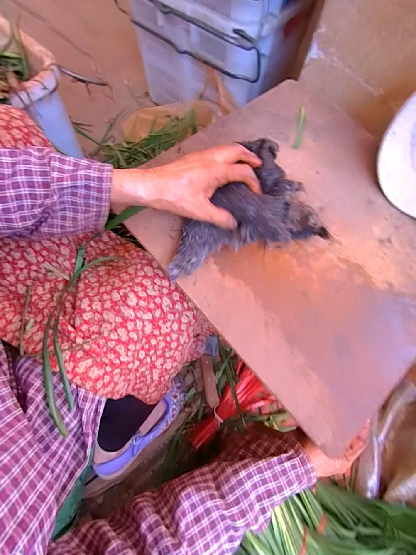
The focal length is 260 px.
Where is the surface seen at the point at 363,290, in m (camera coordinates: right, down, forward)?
(0.206, 0.017, 0.344)

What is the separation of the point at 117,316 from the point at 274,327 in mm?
200

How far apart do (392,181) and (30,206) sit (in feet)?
1.610

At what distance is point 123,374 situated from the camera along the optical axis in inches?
13.67

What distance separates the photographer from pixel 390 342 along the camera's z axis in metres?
0.325

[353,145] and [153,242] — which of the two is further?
[353,145]

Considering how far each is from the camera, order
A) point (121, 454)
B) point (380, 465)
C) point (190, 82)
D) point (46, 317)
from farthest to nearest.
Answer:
point (190, 82) → point (380, 465) → point (121, 454) → point (46, 317)

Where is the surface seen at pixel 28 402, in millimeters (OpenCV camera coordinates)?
(-194, 135, 281)

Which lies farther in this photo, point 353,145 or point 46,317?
point 353,145

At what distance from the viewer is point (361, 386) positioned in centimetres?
30.2

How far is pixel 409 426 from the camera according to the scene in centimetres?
60.4

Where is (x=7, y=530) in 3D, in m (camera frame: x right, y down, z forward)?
(-0.120, 0.151, 0.155)

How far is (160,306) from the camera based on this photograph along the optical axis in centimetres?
36.1

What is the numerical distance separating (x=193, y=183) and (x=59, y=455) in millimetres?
340

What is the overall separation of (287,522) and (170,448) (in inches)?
11.61

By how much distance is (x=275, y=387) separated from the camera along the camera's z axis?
29.4 cm

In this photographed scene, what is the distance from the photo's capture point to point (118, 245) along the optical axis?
1.595ft

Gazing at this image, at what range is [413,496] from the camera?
1.736ft

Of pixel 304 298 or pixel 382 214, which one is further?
pixel 382 214

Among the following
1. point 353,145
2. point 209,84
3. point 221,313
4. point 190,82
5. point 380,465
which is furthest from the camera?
point 190,82

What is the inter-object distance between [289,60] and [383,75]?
0.482 meters

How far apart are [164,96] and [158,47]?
0.170m

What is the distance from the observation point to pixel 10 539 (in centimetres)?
15.3
